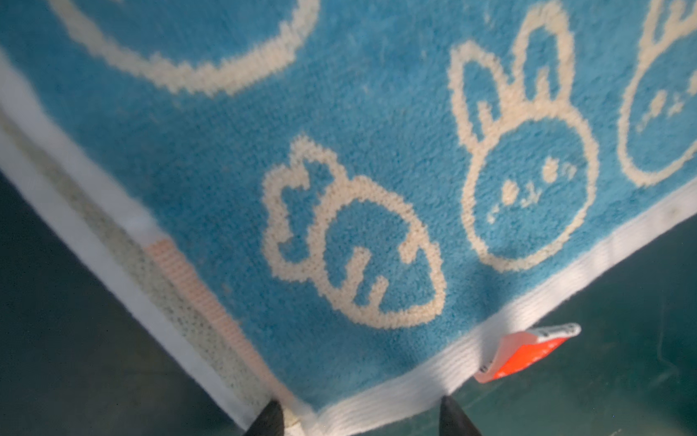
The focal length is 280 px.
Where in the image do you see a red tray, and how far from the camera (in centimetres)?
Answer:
Not in view
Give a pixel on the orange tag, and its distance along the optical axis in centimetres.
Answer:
(523, 352), 9.6cm
